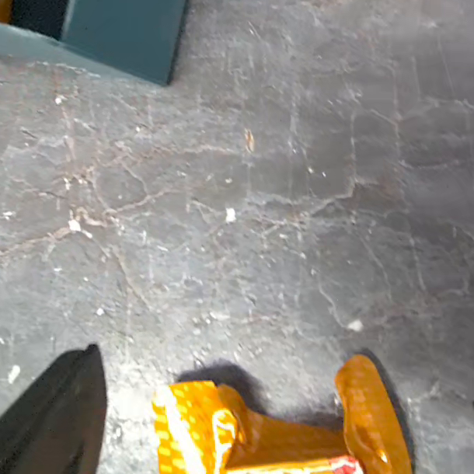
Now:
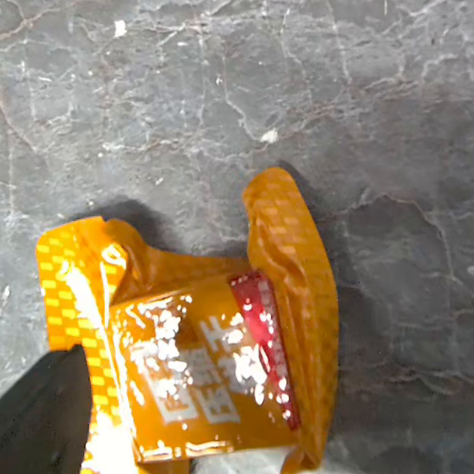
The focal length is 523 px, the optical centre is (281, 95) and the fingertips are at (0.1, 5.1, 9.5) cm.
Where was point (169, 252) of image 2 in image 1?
[266, 416]
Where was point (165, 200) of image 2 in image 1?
[263, 368]
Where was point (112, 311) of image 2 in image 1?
[224, 472]
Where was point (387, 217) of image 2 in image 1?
[453, 408]
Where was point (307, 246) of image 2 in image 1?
[389, 432]
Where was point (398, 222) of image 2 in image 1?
[462, 414]
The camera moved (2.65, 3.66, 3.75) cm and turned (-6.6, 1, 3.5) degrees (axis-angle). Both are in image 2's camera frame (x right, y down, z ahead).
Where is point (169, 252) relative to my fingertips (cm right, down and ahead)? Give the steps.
Match in image 1: (266, 416)
Lens distortion: small
Without the rotation = (266, 416) rotated by (6.6, -1, -3.5) degrees = (275, 339)
Shift in x = 275 - 169 = 106 px
Pixels from centre = 275 - 281 = -6 px
Depth = (focal length * move right - pixels from centre * move ahead) / shift = (523 * 2.65 - (-6) * 3.75) / 106 = (1385.95 - (-22.5)) / 106 = 1408.45 / 106 = 13.3 cm
Right of the camera ~ -2.8 cm
Down from the camera ~ 3.7 cm
From the fingertips = (right, down, depth) - fingertips = (-2.8, 3.7, 13.3) - (0.1, 5.1, 9.5) = (-2.9, -1.4, 3.8) cm
Would the fingertips close on that exact spot? no
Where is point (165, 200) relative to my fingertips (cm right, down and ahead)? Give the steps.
Match in image 1: (263, 368)
Lens distortion: small
Without the rotation = (263, 368) rotated by (6.6, -1, -3.5) degrees = (269, 296)
Shift in x = 269 - 165 = 104 px
Pixels from centre = 269 - 281 = -12 px
Depth = (focal length * move right - pixels from centre * move ahead) / shift = (523 * 2.65 - (-12) * 3.75) / 104 = (1385.95 - (-45)) / 104 = 1430.95 / 104 = 13.8 cm
Right of the camera ~ -3.0 cm
Down from the camera ~ 2.6 cm
From the fingertips = (right, down, depth) - fingertips = (-3.0, 2.6, 13.8) - (0.1, 5.1, 9.5) = (-3.1, -2.5, 4.3) cm
Would the fingertips close on that exact spot? no
